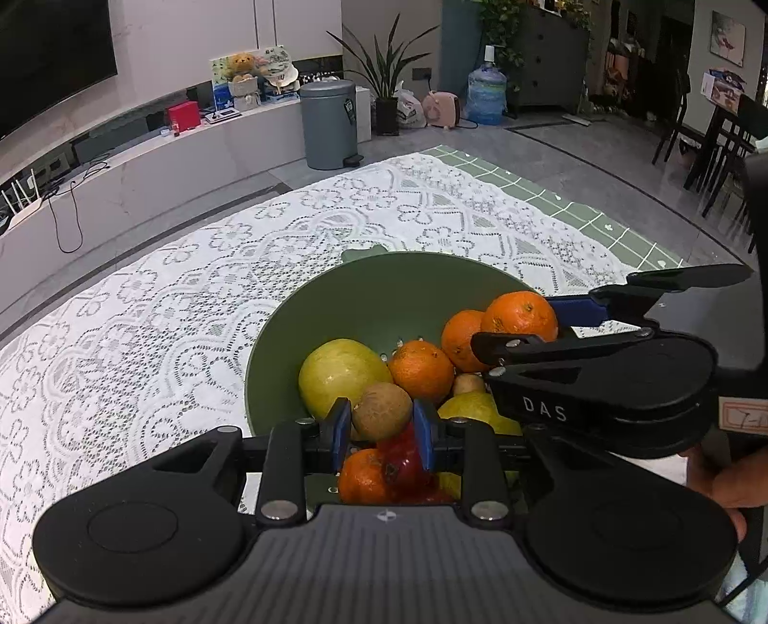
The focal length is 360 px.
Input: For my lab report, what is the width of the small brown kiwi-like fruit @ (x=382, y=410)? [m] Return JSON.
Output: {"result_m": 0.022}
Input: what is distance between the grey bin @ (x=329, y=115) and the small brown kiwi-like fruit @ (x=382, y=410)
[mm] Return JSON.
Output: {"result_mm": 1520}
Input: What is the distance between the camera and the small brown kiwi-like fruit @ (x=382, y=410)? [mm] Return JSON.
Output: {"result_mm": 144}
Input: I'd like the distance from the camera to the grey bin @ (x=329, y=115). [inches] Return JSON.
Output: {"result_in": 52.7}
